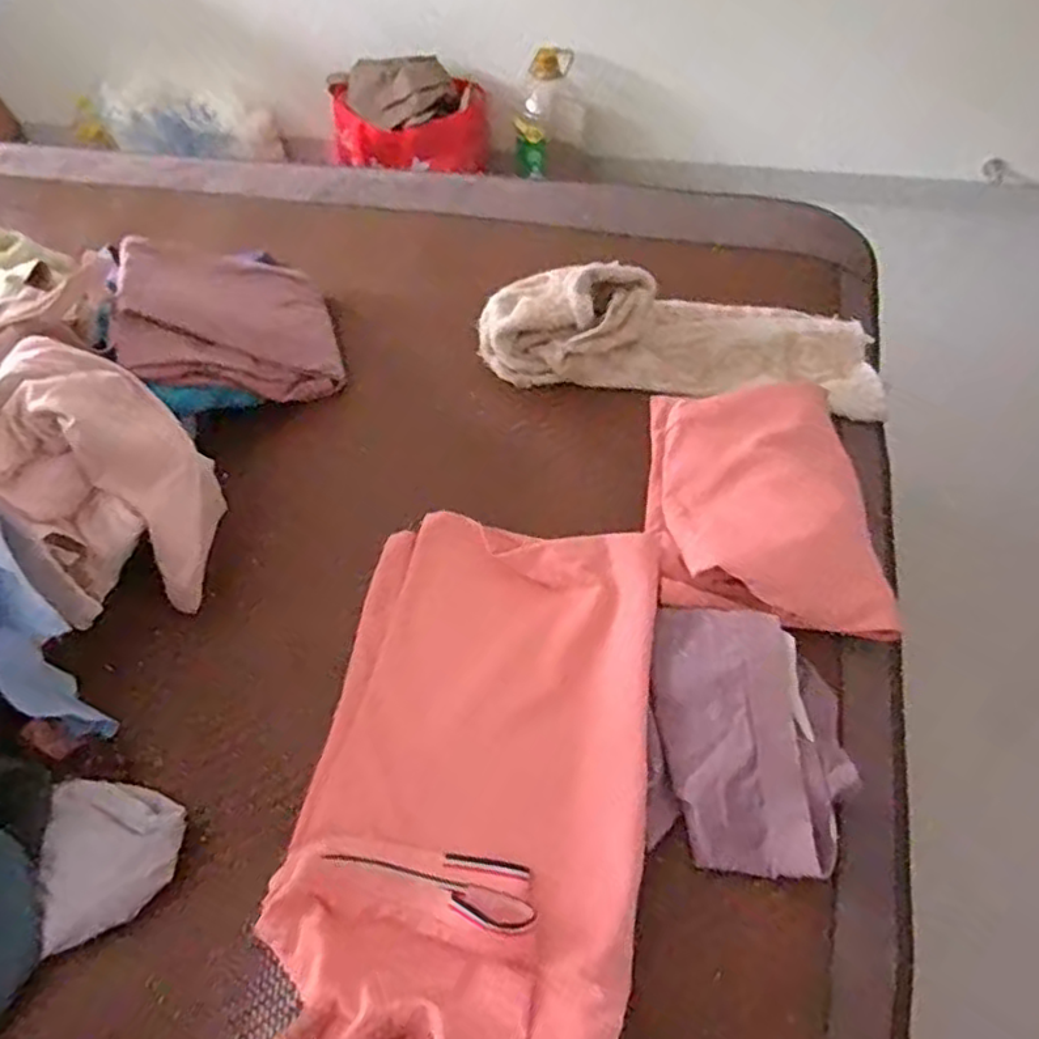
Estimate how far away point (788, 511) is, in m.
0.644
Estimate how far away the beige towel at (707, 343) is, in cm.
78.9
